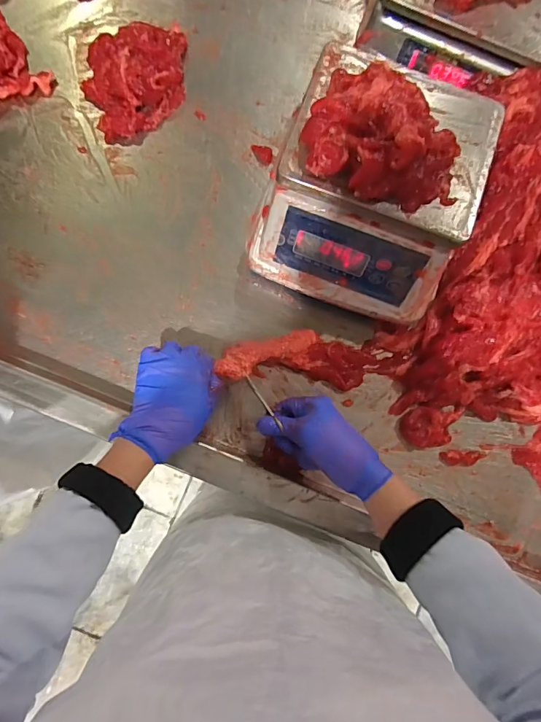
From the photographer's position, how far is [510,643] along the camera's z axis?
0.314 m

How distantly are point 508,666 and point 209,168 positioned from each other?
62.2 centimetres

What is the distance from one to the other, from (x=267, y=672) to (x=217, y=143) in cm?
60.2

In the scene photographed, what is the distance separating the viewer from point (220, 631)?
232 millimetres

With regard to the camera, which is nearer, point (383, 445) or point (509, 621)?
point (509, 621)

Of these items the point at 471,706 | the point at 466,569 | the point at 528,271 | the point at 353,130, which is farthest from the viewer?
the point at 528,271

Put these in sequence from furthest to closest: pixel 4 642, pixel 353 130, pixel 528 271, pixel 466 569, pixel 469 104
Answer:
pixel 528 271 > pixel 469 104 > pixel 353 130 > pixel 466 569 > pixel 4 642

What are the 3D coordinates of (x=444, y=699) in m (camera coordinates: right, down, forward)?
(0.082, 0.159, 0.199)

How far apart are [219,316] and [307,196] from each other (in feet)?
0.636

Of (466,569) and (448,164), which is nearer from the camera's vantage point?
(466,569)

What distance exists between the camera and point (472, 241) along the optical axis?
579mm

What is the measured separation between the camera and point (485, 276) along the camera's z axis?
557 mm

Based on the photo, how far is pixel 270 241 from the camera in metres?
0.496

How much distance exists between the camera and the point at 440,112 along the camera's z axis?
0.448 metres

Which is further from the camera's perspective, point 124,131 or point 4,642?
point 124,131

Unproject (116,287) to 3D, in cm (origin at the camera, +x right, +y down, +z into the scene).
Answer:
(-20.2, -9.6, 55.3)

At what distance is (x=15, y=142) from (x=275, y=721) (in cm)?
69.2

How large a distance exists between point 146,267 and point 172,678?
47.4 cm

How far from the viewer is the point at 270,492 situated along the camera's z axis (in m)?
0.493

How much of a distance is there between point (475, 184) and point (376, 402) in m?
0.274

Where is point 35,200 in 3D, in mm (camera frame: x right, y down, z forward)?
(-312, -212, 560)

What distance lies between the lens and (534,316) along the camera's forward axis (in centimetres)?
52.5

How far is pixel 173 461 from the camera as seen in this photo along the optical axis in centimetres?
50.2
